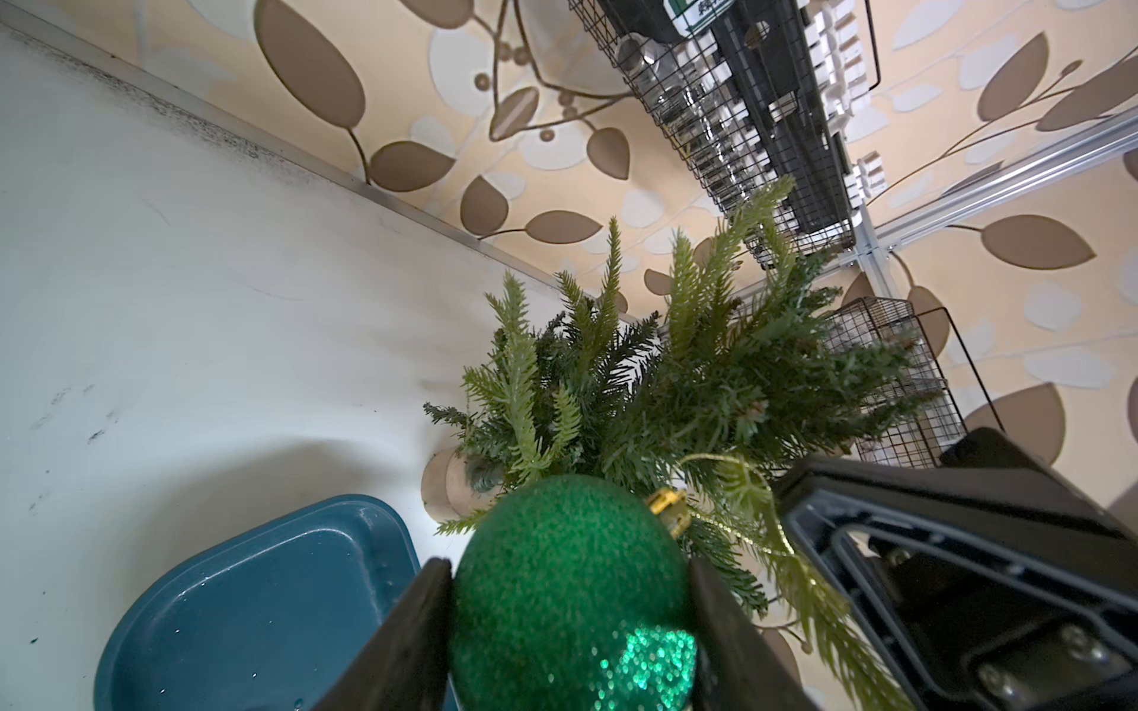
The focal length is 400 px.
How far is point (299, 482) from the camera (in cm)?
33.1
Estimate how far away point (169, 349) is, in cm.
29.8
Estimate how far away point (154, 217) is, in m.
0.317
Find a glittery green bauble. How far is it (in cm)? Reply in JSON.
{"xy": [571, 625], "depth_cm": 6.9}
